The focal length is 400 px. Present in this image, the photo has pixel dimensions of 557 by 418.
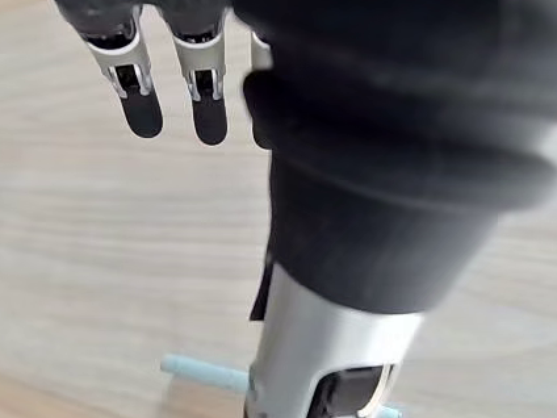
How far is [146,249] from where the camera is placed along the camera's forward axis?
315 mm

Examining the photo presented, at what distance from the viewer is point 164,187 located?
0.328 meters

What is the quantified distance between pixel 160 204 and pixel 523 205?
0.293 m

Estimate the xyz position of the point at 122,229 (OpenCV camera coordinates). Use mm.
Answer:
(-132, 17, 330)

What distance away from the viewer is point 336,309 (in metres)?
0.065

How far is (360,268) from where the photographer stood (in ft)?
0.199

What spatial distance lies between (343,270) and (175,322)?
0.247m

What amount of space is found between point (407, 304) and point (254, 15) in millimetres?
48

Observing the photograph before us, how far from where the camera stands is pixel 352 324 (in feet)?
0.216

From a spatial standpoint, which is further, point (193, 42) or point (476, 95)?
point (193, 42)

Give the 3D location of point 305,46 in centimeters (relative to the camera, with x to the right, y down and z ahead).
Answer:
(0.3, -1.9, 4.7)

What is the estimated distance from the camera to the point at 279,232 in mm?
69

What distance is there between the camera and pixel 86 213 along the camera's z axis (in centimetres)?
35.1

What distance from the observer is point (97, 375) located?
286 mm

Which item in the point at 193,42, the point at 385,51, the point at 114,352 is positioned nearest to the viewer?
the point at 385,51

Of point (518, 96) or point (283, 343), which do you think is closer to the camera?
point (518, 96)

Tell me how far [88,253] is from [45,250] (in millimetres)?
52

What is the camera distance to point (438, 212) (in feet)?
0.182

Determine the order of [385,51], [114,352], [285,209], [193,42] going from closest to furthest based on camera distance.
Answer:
1. [385,51]
2. [285,209]
3. [193,42]
4. [114,352]

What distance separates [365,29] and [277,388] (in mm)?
77

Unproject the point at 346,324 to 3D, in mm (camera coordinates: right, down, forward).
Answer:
(11, 19, 66)

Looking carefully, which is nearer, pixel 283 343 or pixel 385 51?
pixel 385 51
